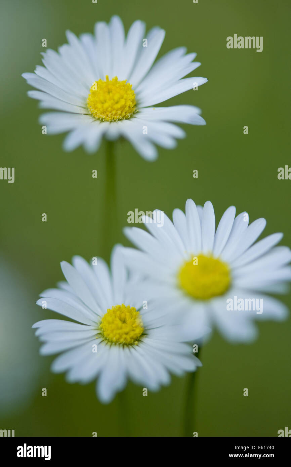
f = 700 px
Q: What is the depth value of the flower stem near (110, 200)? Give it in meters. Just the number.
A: 0.099
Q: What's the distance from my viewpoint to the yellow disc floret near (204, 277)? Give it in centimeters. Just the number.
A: 8.3
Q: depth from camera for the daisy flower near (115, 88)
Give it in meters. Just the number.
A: 0.096
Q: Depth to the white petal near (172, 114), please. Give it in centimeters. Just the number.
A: 8.8
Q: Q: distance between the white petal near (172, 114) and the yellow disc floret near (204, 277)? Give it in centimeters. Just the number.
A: 2.1
